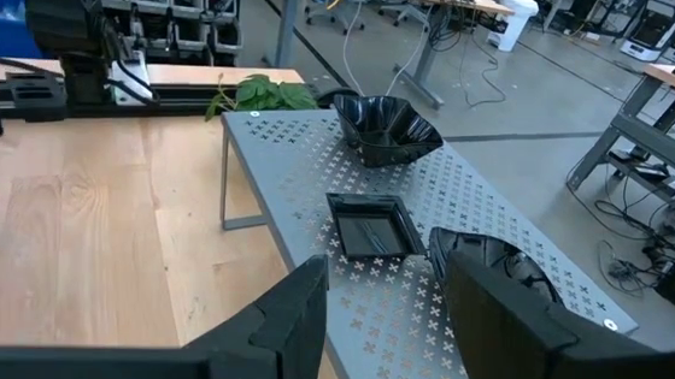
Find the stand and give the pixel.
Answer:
[441, 308]

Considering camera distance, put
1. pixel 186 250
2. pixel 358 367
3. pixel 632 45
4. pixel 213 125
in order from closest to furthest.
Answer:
pixel 358 367
pixel 186 250
pixel 213 125
pixel 632 45

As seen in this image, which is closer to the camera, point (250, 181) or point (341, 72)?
point (250, 181)

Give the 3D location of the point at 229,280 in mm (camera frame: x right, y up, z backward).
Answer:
(-115, -98, -415)

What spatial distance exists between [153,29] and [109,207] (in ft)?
6.189

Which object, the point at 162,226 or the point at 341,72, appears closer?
the point at 162,226

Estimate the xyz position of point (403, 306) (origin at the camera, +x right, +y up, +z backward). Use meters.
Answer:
(0.043, -0.076, -0.249)

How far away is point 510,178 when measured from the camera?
7.960 ft

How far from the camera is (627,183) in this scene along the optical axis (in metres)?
2.680

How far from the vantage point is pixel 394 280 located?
0.266 meters

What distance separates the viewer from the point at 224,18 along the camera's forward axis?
209.0 centimetres

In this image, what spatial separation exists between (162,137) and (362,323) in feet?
1.541

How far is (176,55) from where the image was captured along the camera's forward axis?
212.6cm

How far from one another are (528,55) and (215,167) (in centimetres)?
510.7

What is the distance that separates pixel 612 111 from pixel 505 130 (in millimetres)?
1801

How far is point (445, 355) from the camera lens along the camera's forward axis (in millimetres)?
228

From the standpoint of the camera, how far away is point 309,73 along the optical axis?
2907mm

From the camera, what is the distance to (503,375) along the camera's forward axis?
71mm
